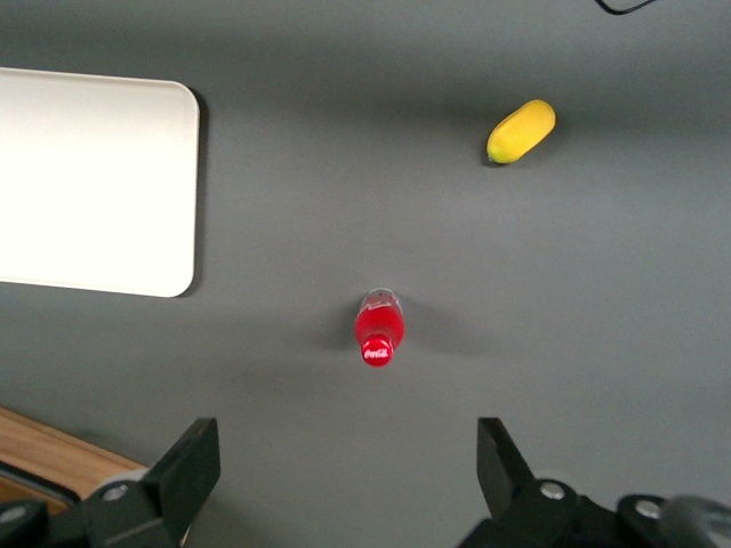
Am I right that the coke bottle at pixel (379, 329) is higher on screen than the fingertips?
Yes.
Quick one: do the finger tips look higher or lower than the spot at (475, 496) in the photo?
Higher.
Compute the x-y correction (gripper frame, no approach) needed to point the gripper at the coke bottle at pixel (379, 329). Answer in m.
Right: 0.016m and down: 0.027m.
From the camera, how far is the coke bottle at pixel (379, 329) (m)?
0.397m.
